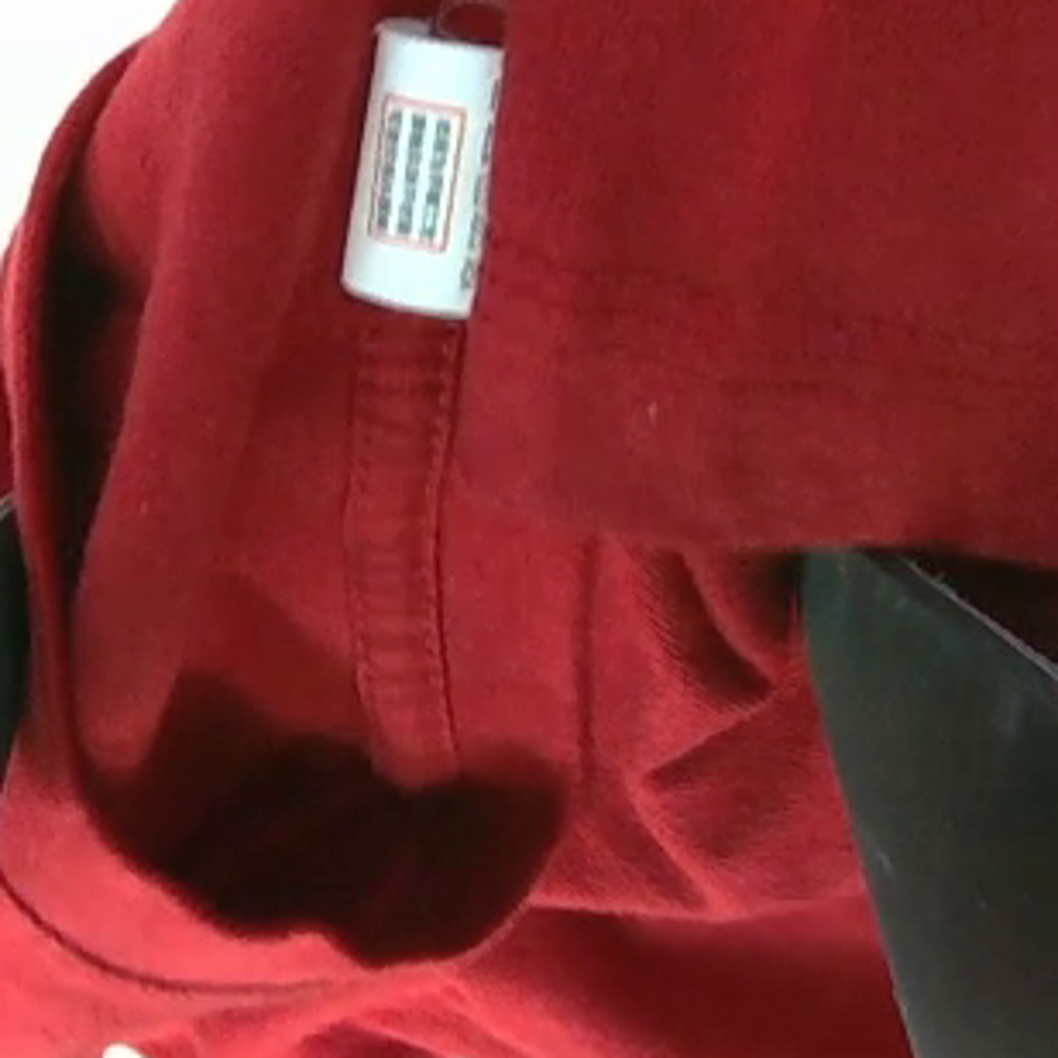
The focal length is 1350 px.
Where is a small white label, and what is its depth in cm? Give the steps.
Pixel: (424, 166)
Opposite edges: (406, 310), (443, 37)
Size in pixels = √((443 − 406)² + (310 − 37)²) = 275 px
Real size ≈ 2.6 cm
Depth = focal length × real size ÷ size in pixels = 1350 × 2.6 ÷ 275 = 12.8 cm
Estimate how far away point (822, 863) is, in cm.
15.3
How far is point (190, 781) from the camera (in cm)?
15.7
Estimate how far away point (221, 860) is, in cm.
15.8
